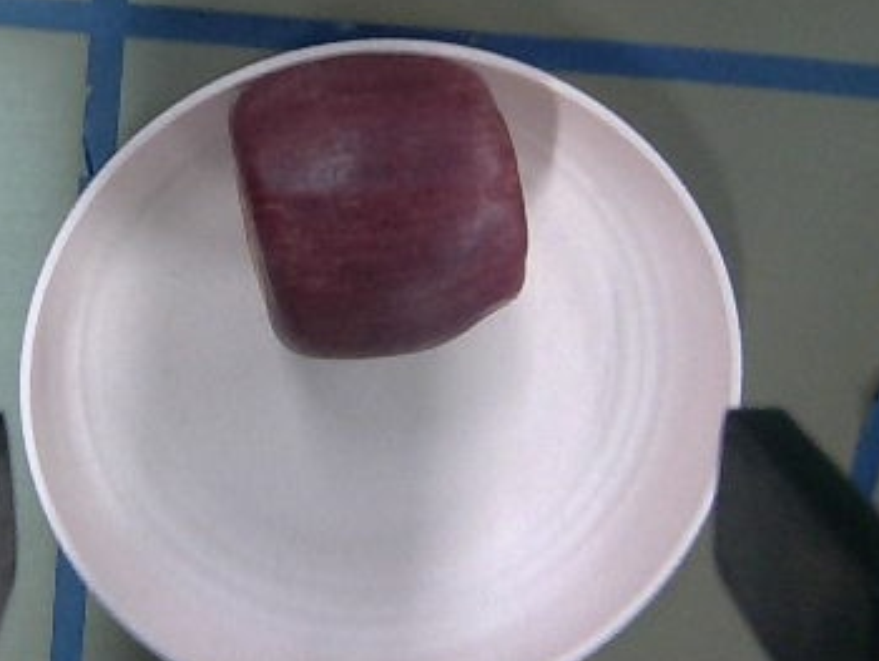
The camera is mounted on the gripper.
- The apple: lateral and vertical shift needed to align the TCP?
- 0.9 cm to the right and 0.9 cm up.
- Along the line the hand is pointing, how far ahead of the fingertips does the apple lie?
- The apple is 10.0 cm ahead.
